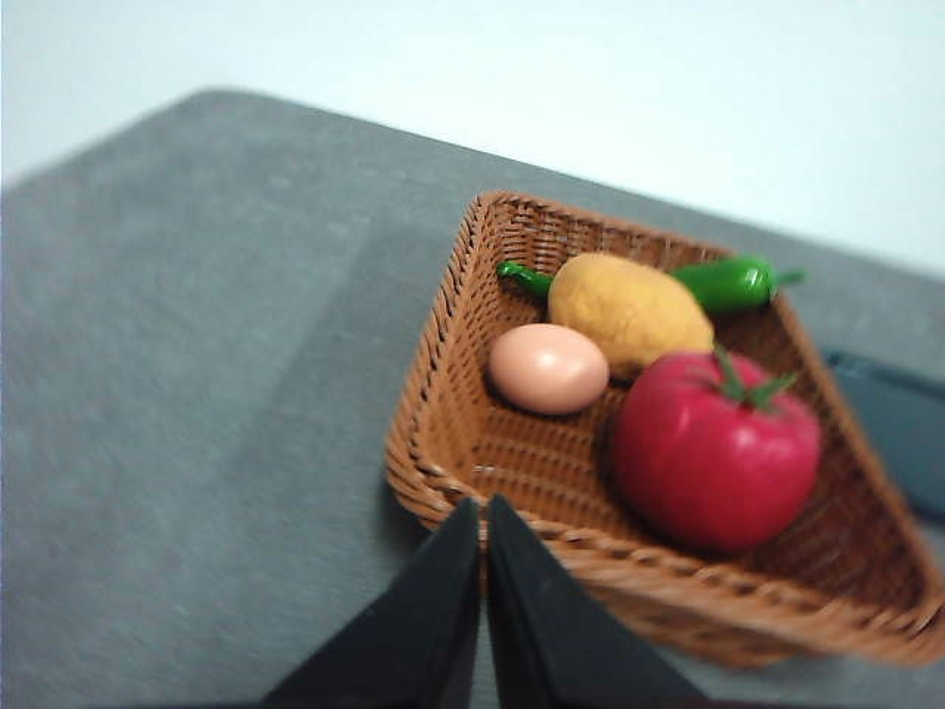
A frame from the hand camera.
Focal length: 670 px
### You're trying to reach the brown wicker basket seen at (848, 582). Move left or right?
Right!

### You're trying to reach the glossy red tomato. Move left or right?
Right!

### Before grasping, in my camera's picture, do I need to go up or down to point straight at the brown wicker basket?
Go down.

### 0.08 m forward along the gripper axis — would that still leave it short of the glossy red tomato? Write 1 for yes and 0 for no.
1

### Tell me how far into the scene the brown wicker basket sits, measured from the camera. Round it.
I'd say 0.25 m.

